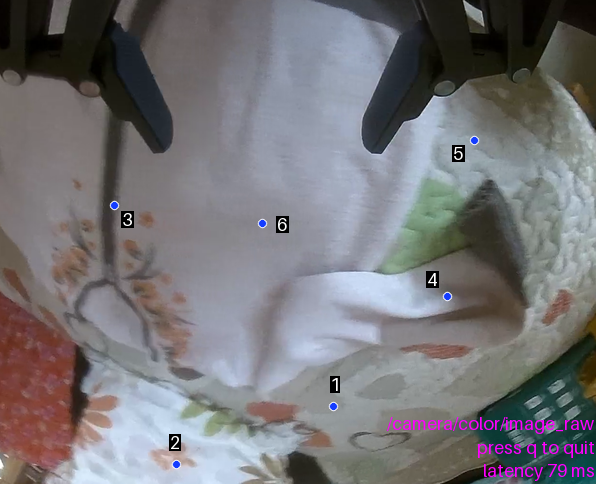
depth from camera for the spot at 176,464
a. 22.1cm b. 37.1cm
b
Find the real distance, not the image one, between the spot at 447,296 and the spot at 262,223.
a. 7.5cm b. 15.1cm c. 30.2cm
b
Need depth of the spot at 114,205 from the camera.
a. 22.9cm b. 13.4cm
a
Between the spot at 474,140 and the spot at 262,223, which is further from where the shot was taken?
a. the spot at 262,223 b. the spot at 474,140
a
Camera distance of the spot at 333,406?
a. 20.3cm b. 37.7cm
b
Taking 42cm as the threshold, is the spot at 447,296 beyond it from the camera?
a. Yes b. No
b
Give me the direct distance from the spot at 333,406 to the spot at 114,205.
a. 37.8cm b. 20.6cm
a
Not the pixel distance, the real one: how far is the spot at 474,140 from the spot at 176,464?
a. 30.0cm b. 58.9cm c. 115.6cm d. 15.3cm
b
